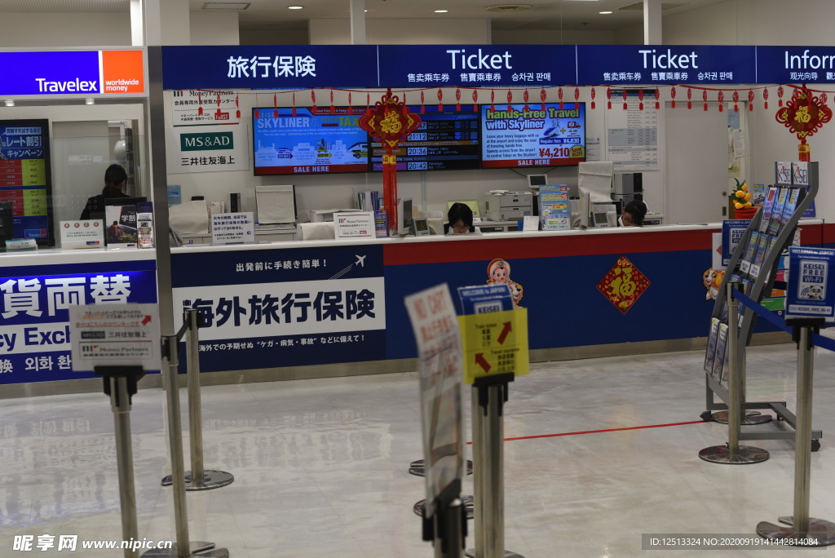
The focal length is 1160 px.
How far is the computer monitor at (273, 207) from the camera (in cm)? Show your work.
Endpoints: (255, 204), (295, 204)
Real span ~ 34.9 cm
Span in the image = 295 - 255 = 40 px
Depth = focal length * real span / span in the image = 1160 * 34.9 / 40 = 1012.1 cm
